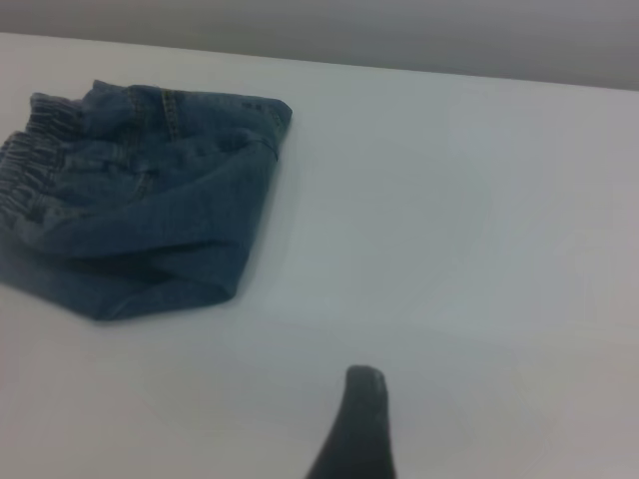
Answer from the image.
Relative to the camera, the pants seen at x=170, y=219 sits at a depth of 20.5 inches.
Relative to the camera, pixel x=109, y=255 sits at a depth of 20.1 inches.
Relative to the camera, pixel x=188, y=110 sits at a depth of 24.4 inches.
Relative to the camera, pixel x=540, y=331 sits at a depth of 19.1 inches.
Relative to the camera, pixel x=68, y=227 sits at a depth of 19.8 inches.
Relative to the camera, pixel x=172, y=116 sits at a depth of 24.1 inches.
Going straight from the pants seen at x=170, y=219 to pixel x=270, y=159 covers 4.9 inches.
